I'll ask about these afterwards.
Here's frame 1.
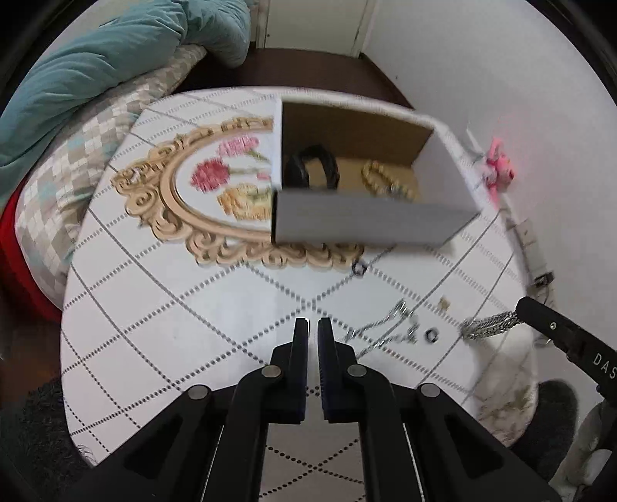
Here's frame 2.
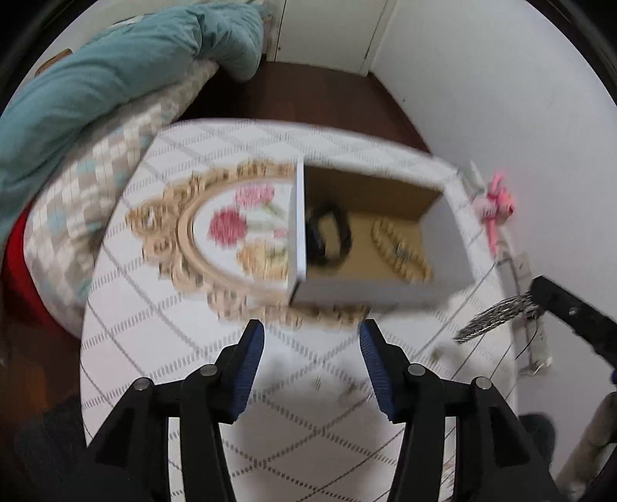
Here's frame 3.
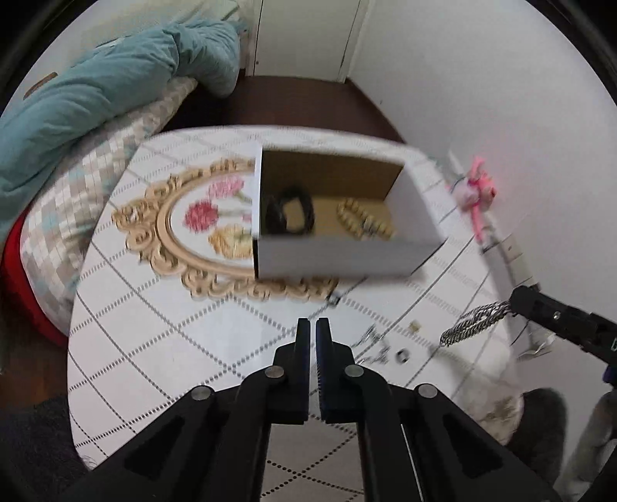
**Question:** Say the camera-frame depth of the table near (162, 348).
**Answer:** 17.4cm

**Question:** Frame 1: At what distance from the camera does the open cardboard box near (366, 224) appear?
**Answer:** 18.0cm

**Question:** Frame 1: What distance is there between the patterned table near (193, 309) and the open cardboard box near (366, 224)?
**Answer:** 15.1cm

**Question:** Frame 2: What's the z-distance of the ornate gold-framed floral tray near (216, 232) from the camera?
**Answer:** 23.5cm

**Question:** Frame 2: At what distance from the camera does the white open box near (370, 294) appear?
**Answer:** 19.6cm

